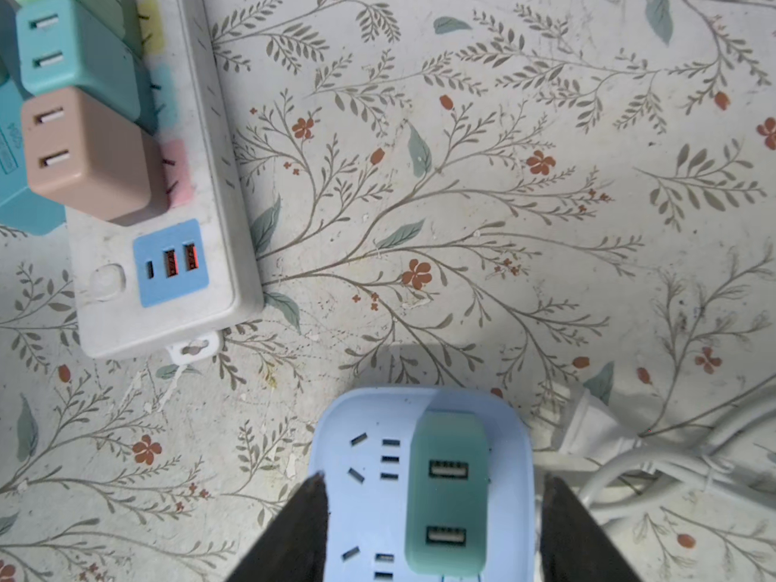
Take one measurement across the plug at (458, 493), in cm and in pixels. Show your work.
Actual size ≈ 2.6 cm
Edge pixels: (408, 491), (487, 495)
Apparent size = √((487 − 408)² + (495 − 491)²) = 79 px
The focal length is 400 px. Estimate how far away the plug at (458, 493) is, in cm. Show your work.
Depth = focal length × actual size ÷ apparent size = 400 × 2.6 ÷ 79 = 13.2 cm
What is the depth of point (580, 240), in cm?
21.5
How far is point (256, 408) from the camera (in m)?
0.208
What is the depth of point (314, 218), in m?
0.225
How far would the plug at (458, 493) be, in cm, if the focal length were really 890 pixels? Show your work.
Depth = focal length × actual size ÷ apparent size = 890 × 2.6 ÷ 79 = 29.3 cm
